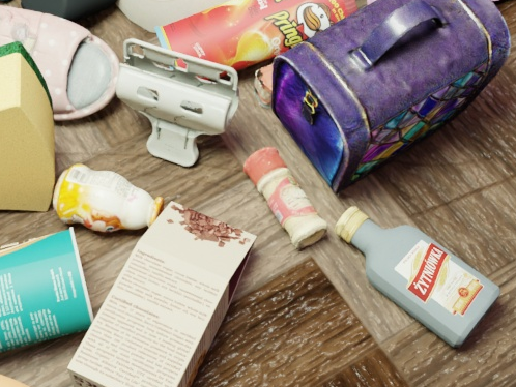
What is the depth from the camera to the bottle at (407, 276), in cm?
93.0
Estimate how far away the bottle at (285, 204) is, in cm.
98.2
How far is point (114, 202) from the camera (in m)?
0.94
